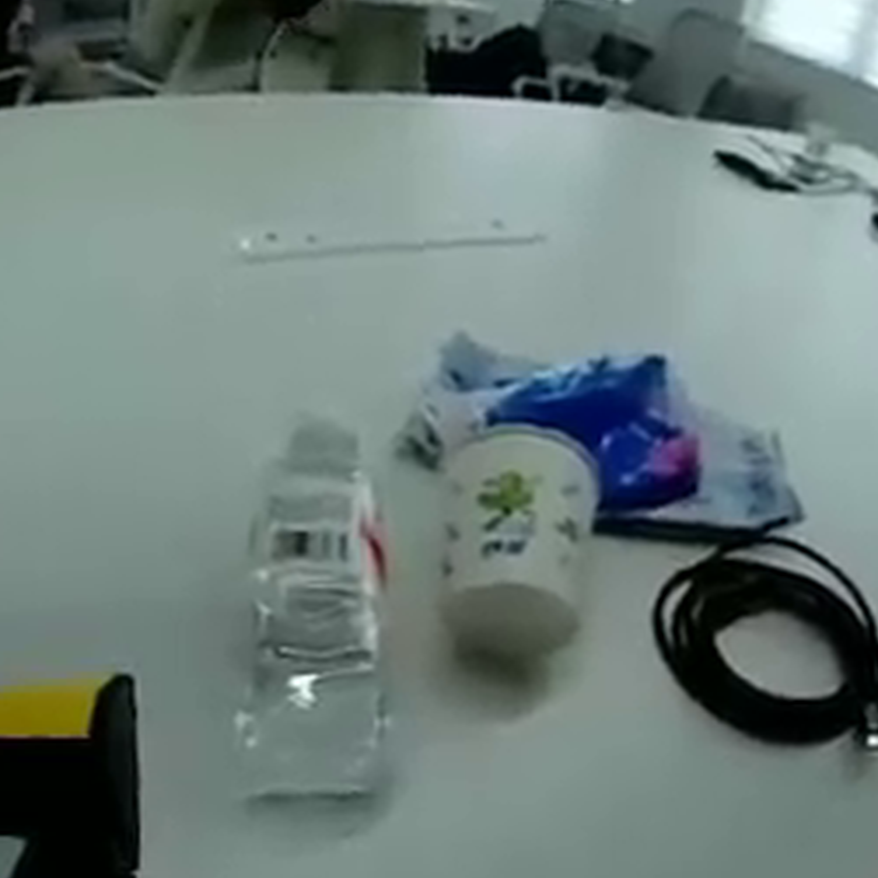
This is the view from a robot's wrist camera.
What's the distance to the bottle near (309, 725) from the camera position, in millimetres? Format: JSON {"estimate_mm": 242}
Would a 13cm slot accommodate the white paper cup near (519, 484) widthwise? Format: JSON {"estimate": true}
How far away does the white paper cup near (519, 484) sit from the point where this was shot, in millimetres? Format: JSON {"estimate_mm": 303}
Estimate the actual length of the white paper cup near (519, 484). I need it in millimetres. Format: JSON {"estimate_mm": 101}
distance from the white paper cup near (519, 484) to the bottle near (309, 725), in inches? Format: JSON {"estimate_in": 5.1}
